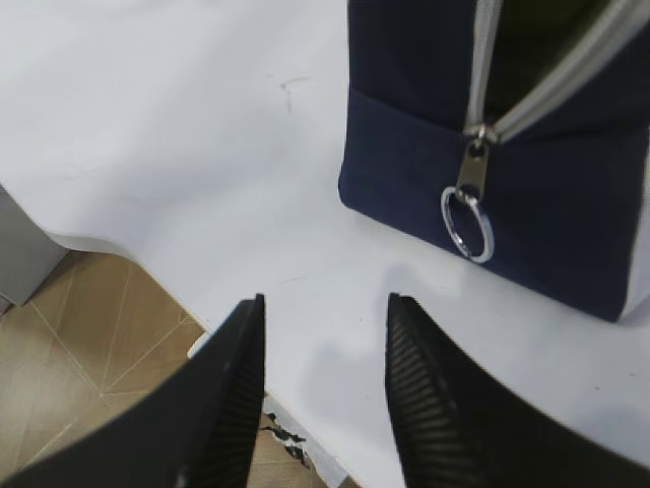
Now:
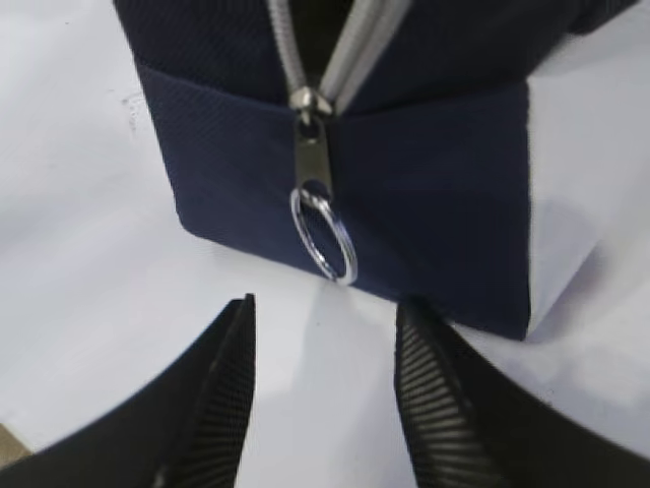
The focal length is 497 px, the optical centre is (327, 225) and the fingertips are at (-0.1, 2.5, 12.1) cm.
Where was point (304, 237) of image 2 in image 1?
[447, 222]
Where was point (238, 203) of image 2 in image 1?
[392, 190]
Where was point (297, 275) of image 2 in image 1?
[426, 247]
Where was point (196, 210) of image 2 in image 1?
[355, 189]
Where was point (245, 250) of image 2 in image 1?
[385, 223]
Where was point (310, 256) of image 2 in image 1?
[450, 237]
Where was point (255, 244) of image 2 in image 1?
[397, 219]
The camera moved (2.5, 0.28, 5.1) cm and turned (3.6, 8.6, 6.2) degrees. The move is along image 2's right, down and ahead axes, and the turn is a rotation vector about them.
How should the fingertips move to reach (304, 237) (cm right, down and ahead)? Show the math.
Match in image 1: (447, 222)
Lens distortion: small
Without the rotation = (447, 222) rotated by (-3.6, -8.6, -6.2) degrees = (371, 244)
Shift in x = 371 − 304 = 67 px
Pixels from centre = 371 − 327 = 44 px
Depth = (focal length × move right − pixels from centre × move ahead) ÷ shift = (497 × 2.5 − 44 × 5.1) ÷ 67 = (1242.5 − 224.4) ÷ 67 = 1018.1 ÷ 67 = 15.2 cm
Right of the camera = (x − centre x) × depth ÷ focal length = (304 − 327) × 15.2 ÷ 497 = -0.7 cm
Down from the camera = (y − centre y) × depth ÷ focal length = (237 − 225) × 15.2 ÷ 497 = 0.4 cm
Offset = (right, down, depth) − fingertips = (-0.7, 0.4, 15.2) − (-0.1, 2.5, 12.1) = (-0.6, -2.1, 3.1) cm
Between the fingers? no
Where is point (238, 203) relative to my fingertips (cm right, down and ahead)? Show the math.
Match in image 1: (392, 190)
Lens distortion: small
Without the rotation = (392, 190) rotated by (-3.6, -8.6, -6.2) degrees = (315, 219)
Shift in x = 315 − 238 = 77 px
Pixels from centre = 315 − 327 = -12 px
Depth = (focal length × move right − pixels from centre × move ahead) ÷ shift = (497 × 2.5 − (-12) × 5.1) ÷ 77 = (1242.5 − (-61.2)) ÷ 77 = 1303.7 ÷ 77 = 16.9 cm
Right of the camera = (x − centre x) × depth ÷ focal length = (238 − 327) × 16.9 ÷ 497 = -3.0 cm
Down from the camera = (y − centre y) × depth ÷ focal length = (203 − 225) × 16.9 ÷ 497 = -0.7 cm
Offset = (right, down, depth) − fingertips = (-3.0, -0.7, 16.9) − (-0.1, 2.5, 12.1) = (-2.9, -3.2, 4.8) cm
Between the fingers? no
